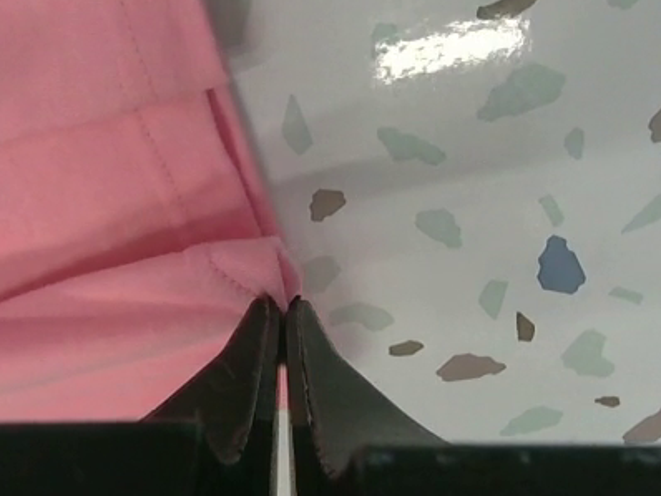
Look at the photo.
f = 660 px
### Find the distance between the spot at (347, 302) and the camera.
19.3 centimetres

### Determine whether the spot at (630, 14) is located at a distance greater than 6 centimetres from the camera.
yep

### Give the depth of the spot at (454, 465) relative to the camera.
3.3 centimetres

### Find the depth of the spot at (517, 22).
14.9 centimetres

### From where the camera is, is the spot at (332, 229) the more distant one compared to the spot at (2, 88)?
yep

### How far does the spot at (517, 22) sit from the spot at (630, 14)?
2.5 centimetres

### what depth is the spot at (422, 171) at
17.0 centimetres

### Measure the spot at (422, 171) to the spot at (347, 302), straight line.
4.7 centimetres

